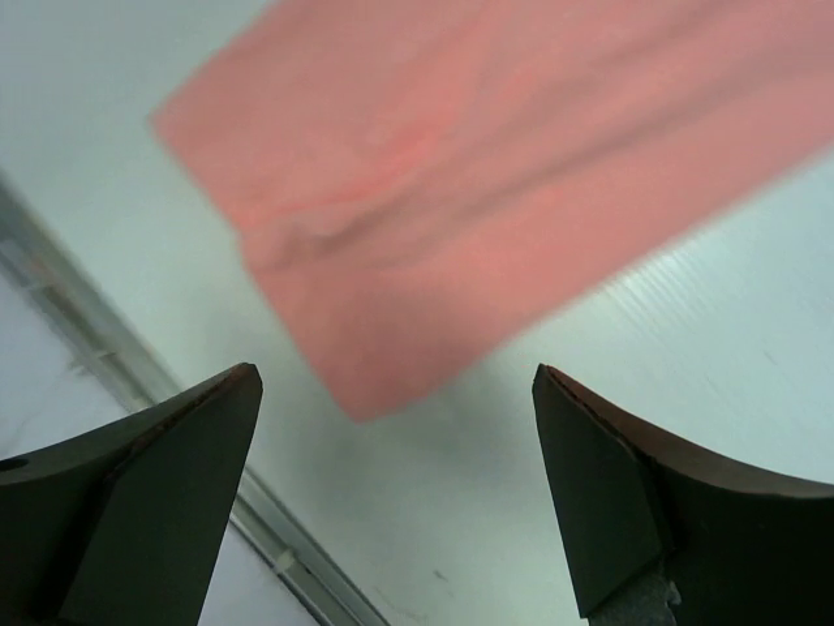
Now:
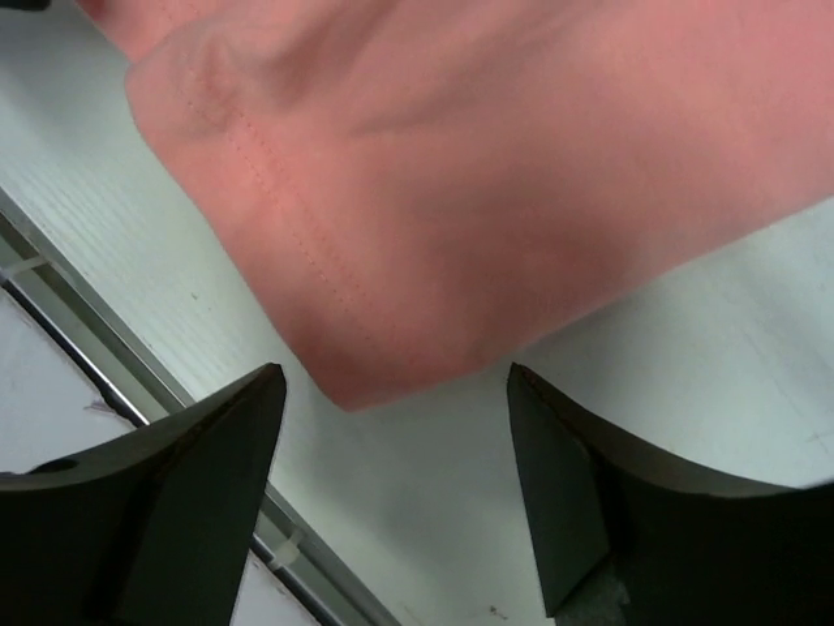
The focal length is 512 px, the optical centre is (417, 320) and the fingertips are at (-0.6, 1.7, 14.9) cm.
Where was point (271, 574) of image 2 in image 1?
[275, 576]
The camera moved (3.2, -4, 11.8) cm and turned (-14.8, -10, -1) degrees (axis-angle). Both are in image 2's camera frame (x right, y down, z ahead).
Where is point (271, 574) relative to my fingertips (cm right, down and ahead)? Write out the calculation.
In image 1: (275, 576)
Lens distortion: small
Without the rotation = (275, 576) rotated by (14.8, 10, 1) degrees = (373, 420)
Shift in y = 420 - 574 = -154 px
Pixels from centre = 420 - 320 = 100 px
Depth = (focal length * move down - pixels from centre * move ahead) / shift = (512 * (-4) - 100 * 11.8) / (-154) = (-2048 - 1180) / (-154) = -3228 / (-154) = 21.0 cm
Right of the camera = (x - centre x) * depth / focal length = (271 - 417) * 21.0 / 512 = -6.0 cm
Down from the camera = (y - centre y) * depth / focal length = (574 - 320) * 21.0 / 512 = 10.4 cm
Offset = (right, down, depth) - fingertips = (-6.0, 10.4, 21.0) - (-0.6, 1.7, 14.9) = (-5.4, 8.7, 6.1) cm
Would the fingertips close on that exact spot? no
